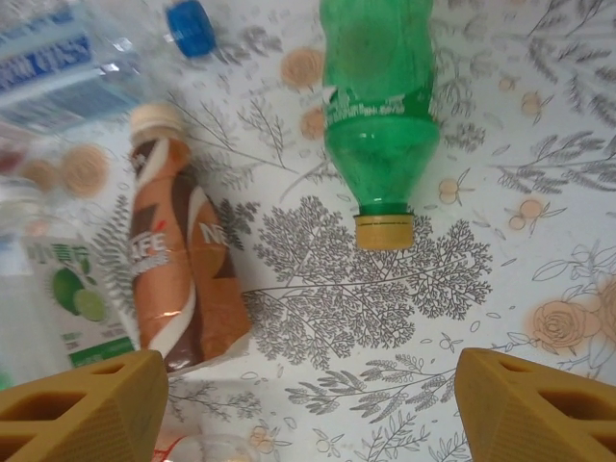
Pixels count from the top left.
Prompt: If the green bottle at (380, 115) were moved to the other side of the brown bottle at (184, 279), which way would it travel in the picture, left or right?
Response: left

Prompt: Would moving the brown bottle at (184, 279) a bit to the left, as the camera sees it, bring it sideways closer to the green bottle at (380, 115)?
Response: no

